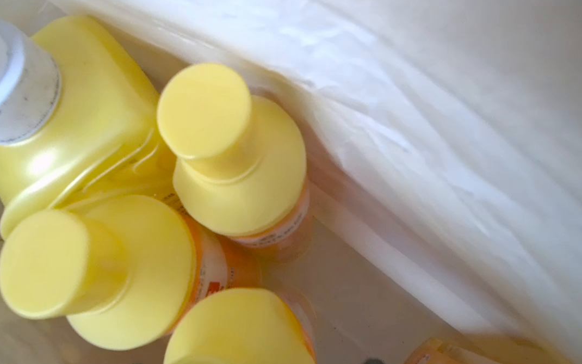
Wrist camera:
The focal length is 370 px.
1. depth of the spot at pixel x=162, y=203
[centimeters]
14.0 cm
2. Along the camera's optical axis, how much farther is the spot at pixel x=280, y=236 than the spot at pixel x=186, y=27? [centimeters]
6.8 cm
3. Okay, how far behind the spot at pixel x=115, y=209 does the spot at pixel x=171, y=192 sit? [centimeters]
2.1 cm
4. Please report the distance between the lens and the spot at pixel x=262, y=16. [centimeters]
8.3 cm
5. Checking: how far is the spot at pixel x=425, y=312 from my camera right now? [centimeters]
30.9 cm
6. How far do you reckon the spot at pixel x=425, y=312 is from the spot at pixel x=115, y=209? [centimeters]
26.4 cm
